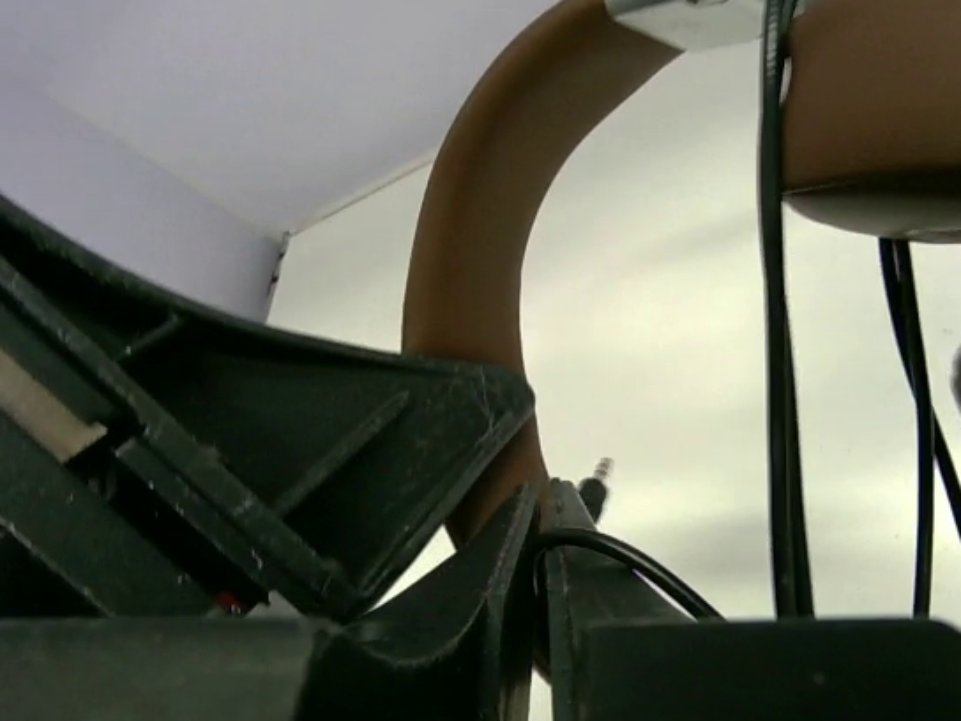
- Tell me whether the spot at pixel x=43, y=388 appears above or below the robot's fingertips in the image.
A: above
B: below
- A
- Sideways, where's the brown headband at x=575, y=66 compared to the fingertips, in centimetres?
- 0.7 cm to the right
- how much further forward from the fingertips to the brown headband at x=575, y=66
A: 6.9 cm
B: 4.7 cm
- A
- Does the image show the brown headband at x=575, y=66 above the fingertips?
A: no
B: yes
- B
